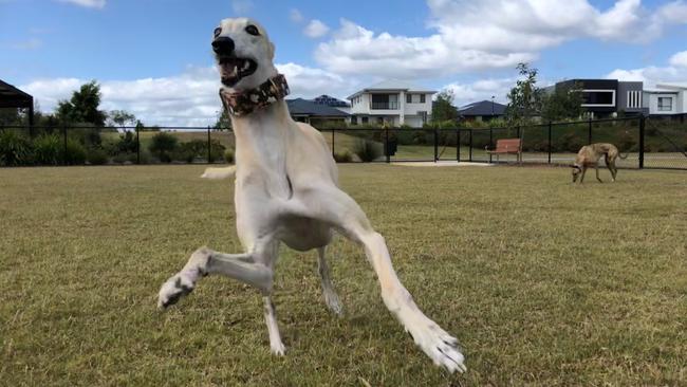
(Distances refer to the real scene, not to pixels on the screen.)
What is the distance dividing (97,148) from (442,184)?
64.6 feet

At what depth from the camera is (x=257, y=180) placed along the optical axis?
277 cm

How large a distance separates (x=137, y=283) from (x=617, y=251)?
4.15 m

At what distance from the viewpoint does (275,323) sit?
316 centimetres

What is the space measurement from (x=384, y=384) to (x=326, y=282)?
46.7 inches

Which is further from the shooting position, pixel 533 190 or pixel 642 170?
pixel 642 170

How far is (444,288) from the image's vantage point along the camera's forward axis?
4332mm

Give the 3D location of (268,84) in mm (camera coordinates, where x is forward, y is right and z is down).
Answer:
(2760, -336, -493)

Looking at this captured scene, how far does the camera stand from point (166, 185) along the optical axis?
1331cm

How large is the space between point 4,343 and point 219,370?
124cm

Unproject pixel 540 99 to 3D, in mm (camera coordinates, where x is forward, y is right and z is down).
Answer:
(35625, 11469, -5443)

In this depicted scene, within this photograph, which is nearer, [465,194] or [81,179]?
[465,194]

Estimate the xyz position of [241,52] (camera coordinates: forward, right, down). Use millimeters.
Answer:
(2619, -436, -604)

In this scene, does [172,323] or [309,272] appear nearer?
[172,323]

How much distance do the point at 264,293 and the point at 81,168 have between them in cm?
2142

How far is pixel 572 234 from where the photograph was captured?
6.59 metres

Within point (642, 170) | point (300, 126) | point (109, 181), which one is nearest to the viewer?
point (300, 126)

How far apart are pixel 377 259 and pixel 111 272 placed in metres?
3.12

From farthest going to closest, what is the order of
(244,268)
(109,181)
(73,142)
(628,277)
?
(73,142) > (109,181) > (628,277) > (244,268)

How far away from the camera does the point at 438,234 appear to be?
6637 millimetres

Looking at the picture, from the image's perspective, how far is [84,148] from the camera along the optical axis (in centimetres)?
2650

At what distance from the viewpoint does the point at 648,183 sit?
13336mm

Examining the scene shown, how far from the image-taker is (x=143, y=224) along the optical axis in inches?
292
